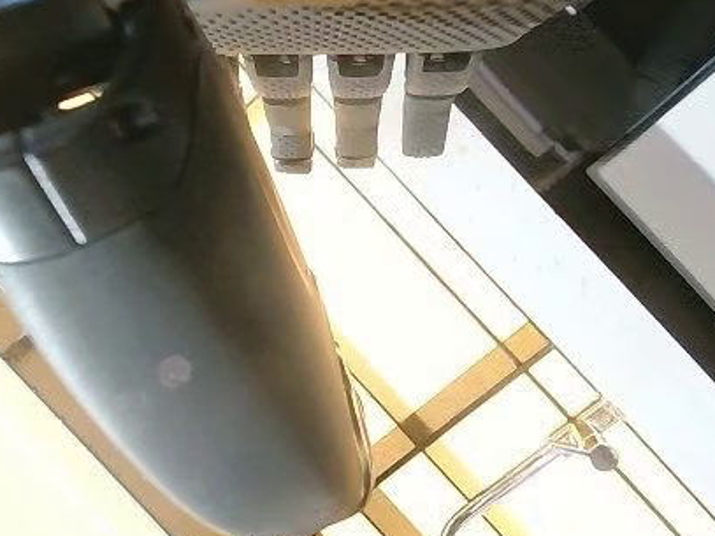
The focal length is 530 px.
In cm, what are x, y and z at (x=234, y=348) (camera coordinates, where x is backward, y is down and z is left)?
(-6.5, 1.0, 1.5)

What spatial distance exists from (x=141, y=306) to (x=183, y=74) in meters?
0.026

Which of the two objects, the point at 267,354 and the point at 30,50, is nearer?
the point at 30,50

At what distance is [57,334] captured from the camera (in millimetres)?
58

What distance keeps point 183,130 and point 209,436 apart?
0.130 ft

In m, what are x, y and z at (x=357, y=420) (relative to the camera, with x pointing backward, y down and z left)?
(-0.095, 0.027, 0.000)

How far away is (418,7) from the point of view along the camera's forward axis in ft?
0.239

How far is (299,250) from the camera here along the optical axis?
7.8cm

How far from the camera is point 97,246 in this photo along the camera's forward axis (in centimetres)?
5.4

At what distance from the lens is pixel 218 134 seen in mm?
59

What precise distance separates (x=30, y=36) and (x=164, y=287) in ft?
0.091

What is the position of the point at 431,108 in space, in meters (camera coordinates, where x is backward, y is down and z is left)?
(-0.170, -0.051, -0.023)

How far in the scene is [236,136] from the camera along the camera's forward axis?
0.061m

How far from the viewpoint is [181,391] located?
0.065 m

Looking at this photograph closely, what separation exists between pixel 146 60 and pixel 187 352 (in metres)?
0.033

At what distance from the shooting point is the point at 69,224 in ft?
0.172

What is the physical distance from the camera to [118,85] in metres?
0.050
